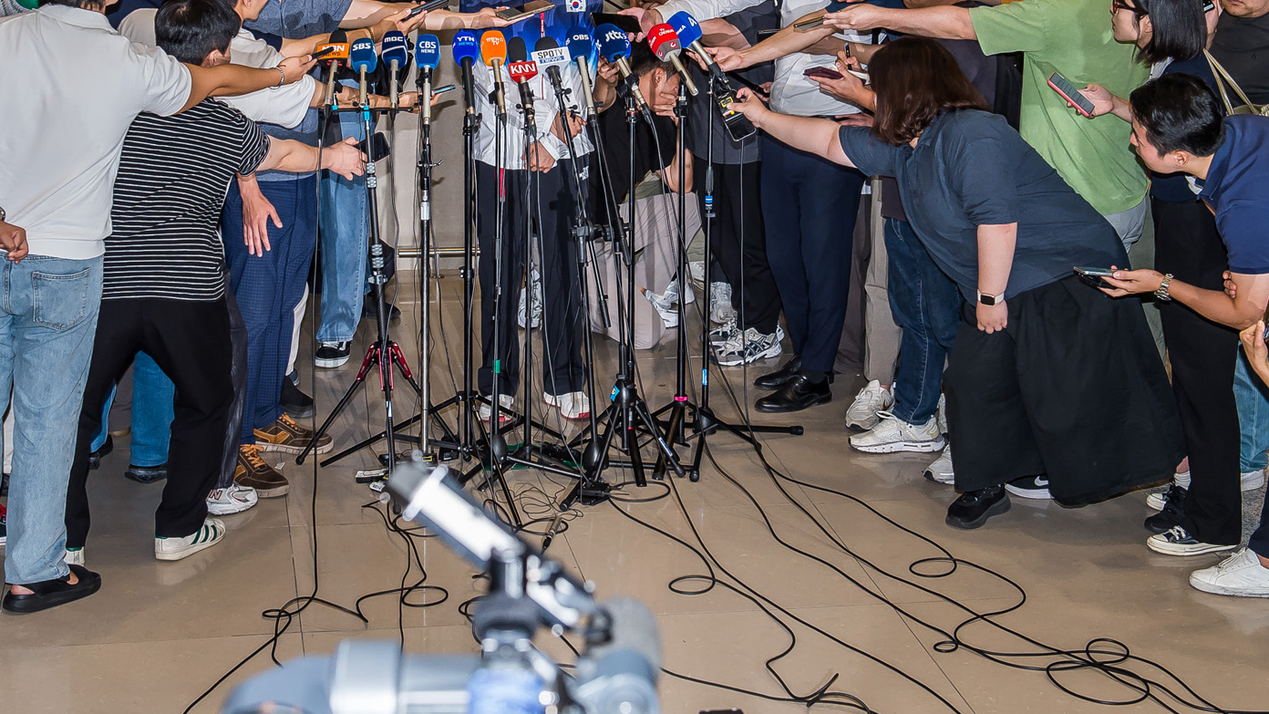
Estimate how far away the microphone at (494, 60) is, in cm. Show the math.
Edge pixels: (498, 29), (498, 114)
Physical span parallel to the image plane ~ 21.9 cm
Apparent span = 114 - 29 = 85 px
Focal length ~ 1420 px
Depth = focal length * physical span / apparent span = 1420 * 21.9 / 85 = 365.9 cm
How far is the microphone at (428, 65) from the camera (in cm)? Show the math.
Edge pixels: (426, 33), (426, 122)
Physical span parallel to the image plane ~ 22.9 cm
Apparent span = 122 - 33 = 89 px
Depth = focal length * physical span / apparent span = 1420 * 22.9 / 89 = 365.4 cm
